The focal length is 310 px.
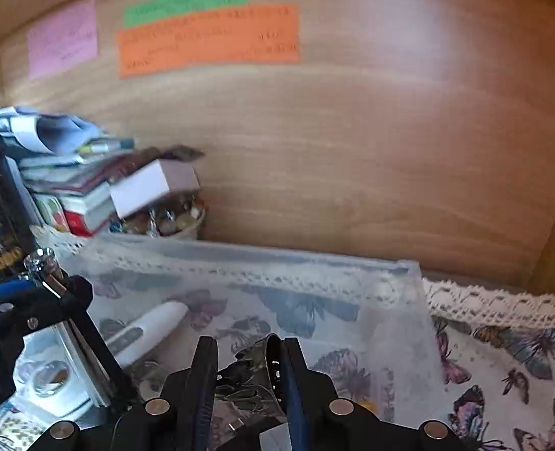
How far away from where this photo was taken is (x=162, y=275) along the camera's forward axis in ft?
0.949

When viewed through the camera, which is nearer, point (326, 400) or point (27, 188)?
point (326, 400)

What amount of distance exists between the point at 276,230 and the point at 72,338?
26.4 centimetres

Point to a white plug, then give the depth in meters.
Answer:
(272, 449), 0.151 meters

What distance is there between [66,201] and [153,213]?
0.312 ft

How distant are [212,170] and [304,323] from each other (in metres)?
0.196

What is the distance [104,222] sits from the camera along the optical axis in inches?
11.97

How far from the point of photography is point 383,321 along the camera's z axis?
9.72 inches

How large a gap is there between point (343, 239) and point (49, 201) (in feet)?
1.066

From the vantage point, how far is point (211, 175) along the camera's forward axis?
1.138 ft

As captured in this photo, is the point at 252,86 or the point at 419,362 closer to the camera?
the point at 419,362

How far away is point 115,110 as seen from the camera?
330mm

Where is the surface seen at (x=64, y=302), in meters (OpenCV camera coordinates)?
(-0.091, 0.030, 0.109)

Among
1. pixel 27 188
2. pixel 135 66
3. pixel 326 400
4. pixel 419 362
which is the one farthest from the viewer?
pixel 135 66

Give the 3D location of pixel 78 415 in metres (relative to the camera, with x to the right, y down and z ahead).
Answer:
(-0.125, 0.116, 0.142)

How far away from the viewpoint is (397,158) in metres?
0.292

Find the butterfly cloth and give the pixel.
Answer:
[532,392]

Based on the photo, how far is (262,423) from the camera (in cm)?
16.6

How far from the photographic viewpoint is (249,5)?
24.8cm
